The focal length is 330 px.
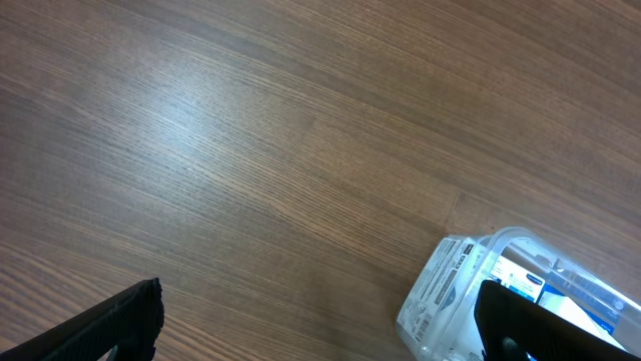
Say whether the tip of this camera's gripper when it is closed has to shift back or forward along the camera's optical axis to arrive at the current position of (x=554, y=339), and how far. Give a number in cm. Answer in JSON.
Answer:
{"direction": "back", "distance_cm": 3.1}

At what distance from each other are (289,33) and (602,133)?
34.8 centimetres

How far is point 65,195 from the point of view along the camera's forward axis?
28.6 cm

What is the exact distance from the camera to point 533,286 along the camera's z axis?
10.84 inches

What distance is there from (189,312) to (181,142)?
15.3 centimetres

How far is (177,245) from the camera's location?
29.3cm

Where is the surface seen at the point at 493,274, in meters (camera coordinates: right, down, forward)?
(0.145, 0.079, 0.274)

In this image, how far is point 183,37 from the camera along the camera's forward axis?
1.011 ft

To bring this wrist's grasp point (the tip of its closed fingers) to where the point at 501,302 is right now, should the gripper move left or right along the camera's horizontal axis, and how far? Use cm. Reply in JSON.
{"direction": "right", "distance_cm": 4.7}

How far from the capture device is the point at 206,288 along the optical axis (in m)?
0.293

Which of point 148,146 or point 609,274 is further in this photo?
point 609,274

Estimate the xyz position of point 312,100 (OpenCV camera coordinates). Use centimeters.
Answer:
(-0.9, -7.8, 31.6)

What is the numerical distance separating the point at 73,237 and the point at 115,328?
27.1cm

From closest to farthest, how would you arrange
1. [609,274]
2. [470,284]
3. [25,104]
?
[470,284], [25,104], [609,274]

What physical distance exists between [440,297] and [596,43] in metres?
0.338

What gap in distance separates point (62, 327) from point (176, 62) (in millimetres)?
291

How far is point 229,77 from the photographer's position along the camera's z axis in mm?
309

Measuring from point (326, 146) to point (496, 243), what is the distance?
16.6 cm

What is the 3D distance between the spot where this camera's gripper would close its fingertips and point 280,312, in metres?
0.223

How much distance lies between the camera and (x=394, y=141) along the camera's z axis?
32.1 cm

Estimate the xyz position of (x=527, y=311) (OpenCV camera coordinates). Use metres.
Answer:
(0.047, 0.030, 0.073)

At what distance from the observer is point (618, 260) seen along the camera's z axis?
33.7 cm

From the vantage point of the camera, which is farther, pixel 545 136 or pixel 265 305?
pixel 545 136

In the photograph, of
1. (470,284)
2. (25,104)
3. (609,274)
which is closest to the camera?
(470,284)

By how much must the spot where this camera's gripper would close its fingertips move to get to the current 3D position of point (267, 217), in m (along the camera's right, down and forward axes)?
(-0.049, 0.000, 0.208)

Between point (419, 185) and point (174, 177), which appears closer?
point (174, 177)

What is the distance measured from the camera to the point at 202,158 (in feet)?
0.987
